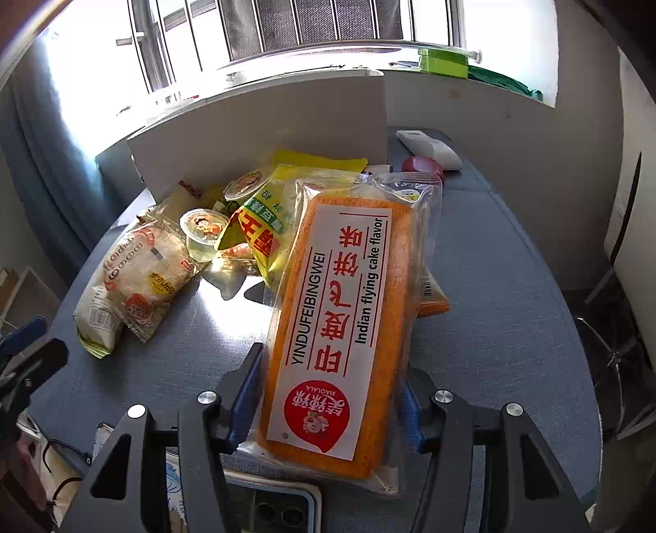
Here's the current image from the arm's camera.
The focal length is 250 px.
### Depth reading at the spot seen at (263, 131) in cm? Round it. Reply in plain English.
Roughly 20 centimetres.

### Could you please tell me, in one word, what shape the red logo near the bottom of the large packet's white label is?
Round

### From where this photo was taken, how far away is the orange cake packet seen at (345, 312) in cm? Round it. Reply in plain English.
Estimated at 10 centimetres.

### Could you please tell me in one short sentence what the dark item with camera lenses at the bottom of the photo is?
It is a smartphone.

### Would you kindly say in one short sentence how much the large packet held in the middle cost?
I'm sorry, but the photo doesn't show what it cost.

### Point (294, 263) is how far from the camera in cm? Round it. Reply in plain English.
Roughly 11 centimetres.

